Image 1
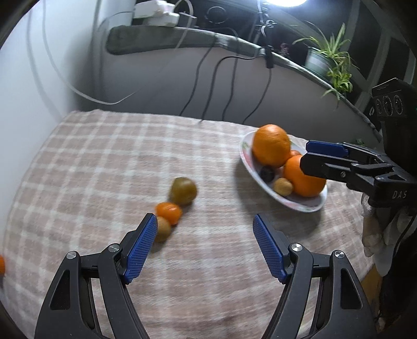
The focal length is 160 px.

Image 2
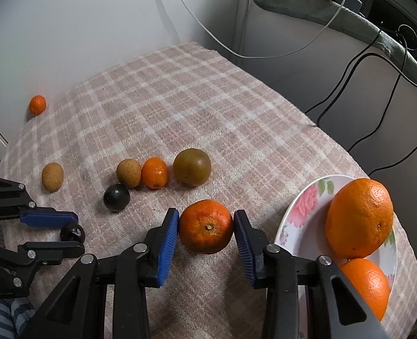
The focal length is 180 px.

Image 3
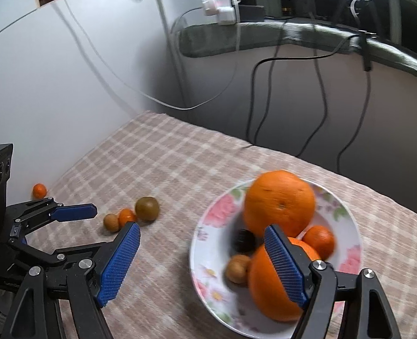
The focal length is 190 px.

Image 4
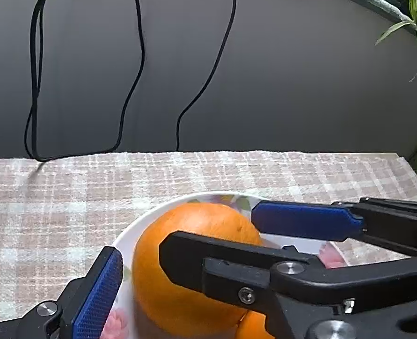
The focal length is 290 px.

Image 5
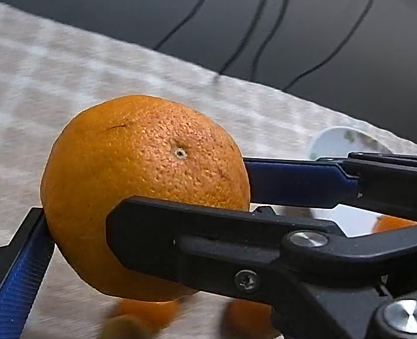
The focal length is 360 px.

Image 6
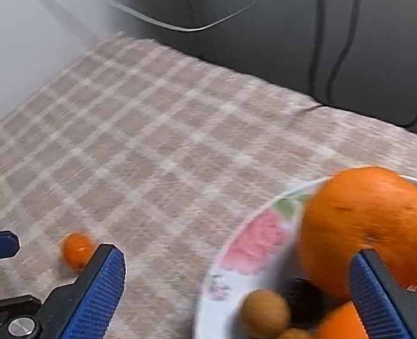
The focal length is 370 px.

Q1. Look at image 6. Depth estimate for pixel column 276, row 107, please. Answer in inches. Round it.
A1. 13 in

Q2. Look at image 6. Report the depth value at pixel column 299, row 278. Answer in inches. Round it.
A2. 8 in

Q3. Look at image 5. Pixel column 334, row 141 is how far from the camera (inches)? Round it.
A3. 12 in

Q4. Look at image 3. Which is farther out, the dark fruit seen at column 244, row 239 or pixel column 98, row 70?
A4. Pixel column 98, row 70

